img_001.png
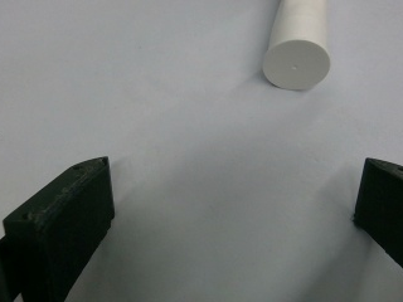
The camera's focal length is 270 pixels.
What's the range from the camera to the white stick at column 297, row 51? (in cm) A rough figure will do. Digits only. 11
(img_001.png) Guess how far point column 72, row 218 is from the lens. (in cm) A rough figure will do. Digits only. 7
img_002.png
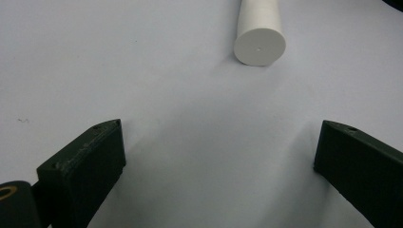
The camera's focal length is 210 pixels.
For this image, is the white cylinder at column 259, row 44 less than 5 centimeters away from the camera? no
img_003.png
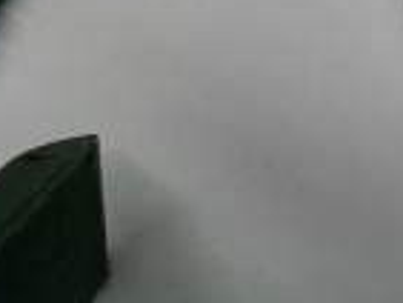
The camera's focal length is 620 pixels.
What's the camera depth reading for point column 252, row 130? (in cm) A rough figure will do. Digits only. 11
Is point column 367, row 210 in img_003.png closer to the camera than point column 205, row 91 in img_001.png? yes
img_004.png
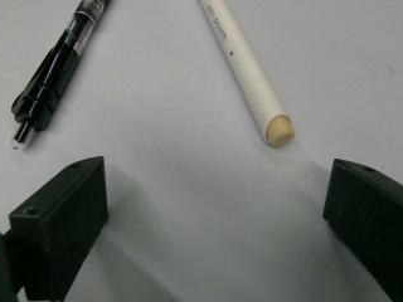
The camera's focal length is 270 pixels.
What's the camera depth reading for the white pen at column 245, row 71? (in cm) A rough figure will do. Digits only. 12
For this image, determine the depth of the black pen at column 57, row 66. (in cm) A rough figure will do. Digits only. 12
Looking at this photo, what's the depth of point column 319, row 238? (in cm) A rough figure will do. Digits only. 10
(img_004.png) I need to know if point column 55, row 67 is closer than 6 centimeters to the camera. no
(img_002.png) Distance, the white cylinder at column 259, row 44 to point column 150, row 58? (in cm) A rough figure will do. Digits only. 7
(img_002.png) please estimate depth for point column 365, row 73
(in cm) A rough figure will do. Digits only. 12
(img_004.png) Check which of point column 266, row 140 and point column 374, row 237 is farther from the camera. point column 266, row 140
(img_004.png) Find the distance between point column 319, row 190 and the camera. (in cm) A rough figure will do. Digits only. 11
